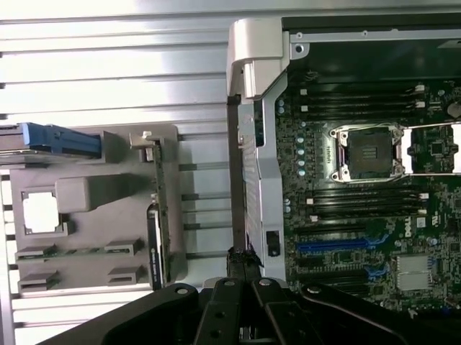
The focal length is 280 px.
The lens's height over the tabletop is 38cm.
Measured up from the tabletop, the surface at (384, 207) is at 2cm.
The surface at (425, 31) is 17cm above the tabletop.
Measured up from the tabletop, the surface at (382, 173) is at 2cm.
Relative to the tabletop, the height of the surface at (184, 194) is 0cm.
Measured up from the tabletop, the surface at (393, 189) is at 2cm.
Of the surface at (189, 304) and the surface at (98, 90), the surface at (98, 90) is lower.
